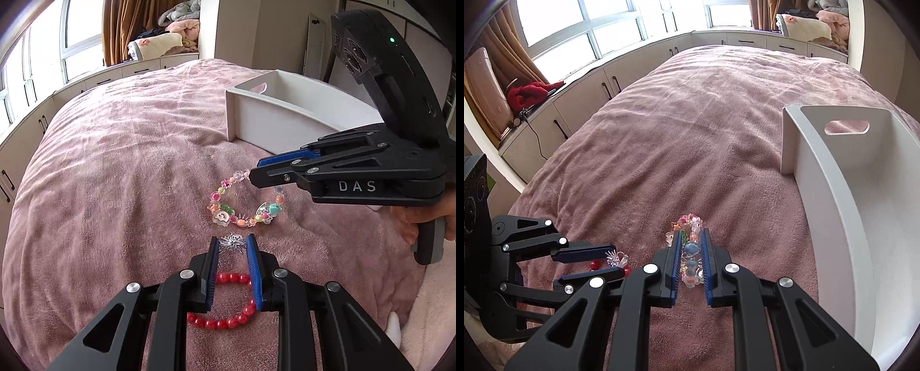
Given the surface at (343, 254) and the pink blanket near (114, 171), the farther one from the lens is the pink blanket near (114, 171).
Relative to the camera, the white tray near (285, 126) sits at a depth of 22.3cm.
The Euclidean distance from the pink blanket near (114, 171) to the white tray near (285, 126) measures 25.2cm.
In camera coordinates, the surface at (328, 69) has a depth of 168.6cm.
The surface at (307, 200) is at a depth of 22.1cm.
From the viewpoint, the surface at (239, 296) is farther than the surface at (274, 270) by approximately 6.2cm.
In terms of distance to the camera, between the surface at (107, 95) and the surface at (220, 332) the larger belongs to the surface at (107, 95).
